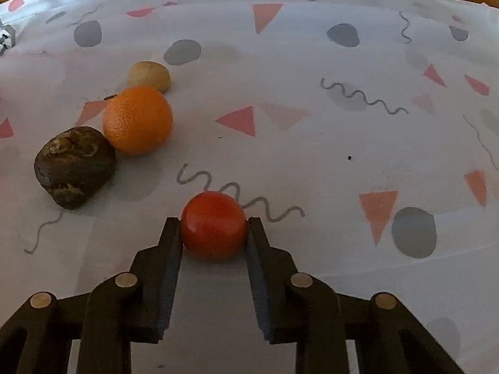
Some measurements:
Input: Would a depth camera at this viewpoint give the red tomato-like fruit at column 212, row 222 a lesser depth reading than the small pale fruit at column 150, row 73?
Output: yes
Input: To make the dark wrinkled fruit at column 75, row 161 bump the small pale fruit at column 150, row 73 by a sideways shove, should the shove go rightward or leftward, as the camera sees it?
Output: rightward
Input: Would the dark wrinkled fruit at column 75, row 161 have to shift right in the image to move horizontally toward the red tomato-like fruit at column 212, row 222?
Output: yes
Input: A scanner reads this picture one horizontal line at a time, beginning with the top line. Which of the dark wrinkled fruit at column 75, row 161 or the red tomato-like fruit at column 212, row 222 does it reach first?
Output: the dark wrinkled fruit
